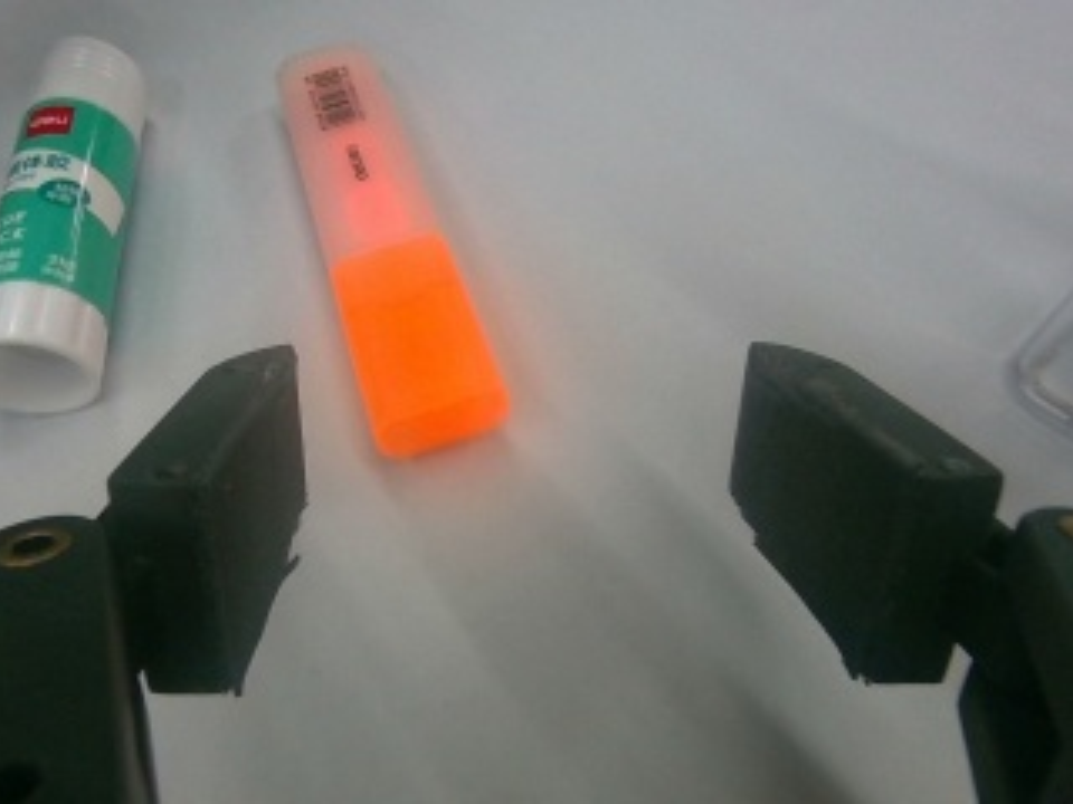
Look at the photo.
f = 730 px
the orange highlighter located at (x=427, y=373)_width - 2 centimetres.
the orange highlighter located at (x=427, y=373) observed depth - 13 centimetres.
